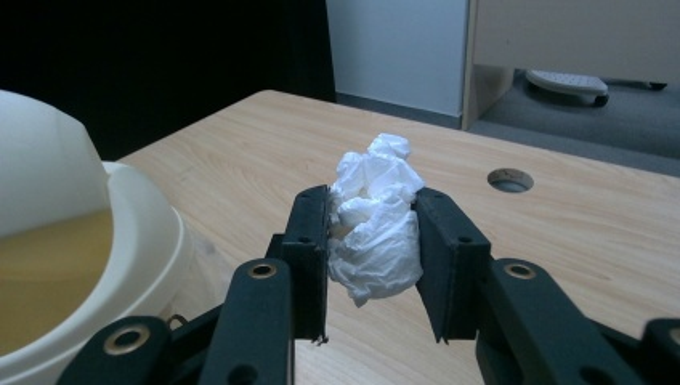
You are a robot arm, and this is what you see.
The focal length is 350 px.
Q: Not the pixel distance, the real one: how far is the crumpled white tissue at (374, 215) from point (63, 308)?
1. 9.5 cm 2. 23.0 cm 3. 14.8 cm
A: 2
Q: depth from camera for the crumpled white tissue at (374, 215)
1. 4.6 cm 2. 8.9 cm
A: 2
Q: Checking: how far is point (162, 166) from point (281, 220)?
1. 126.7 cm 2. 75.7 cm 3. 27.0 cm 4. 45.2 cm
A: 3
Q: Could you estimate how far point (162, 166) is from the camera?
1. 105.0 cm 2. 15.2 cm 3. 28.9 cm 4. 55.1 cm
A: 4
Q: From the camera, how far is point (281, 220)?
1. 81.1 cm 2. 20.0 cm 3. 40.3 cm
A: 3
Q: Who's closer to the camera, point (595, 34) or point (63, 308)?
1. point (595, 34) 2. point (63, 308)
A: 2
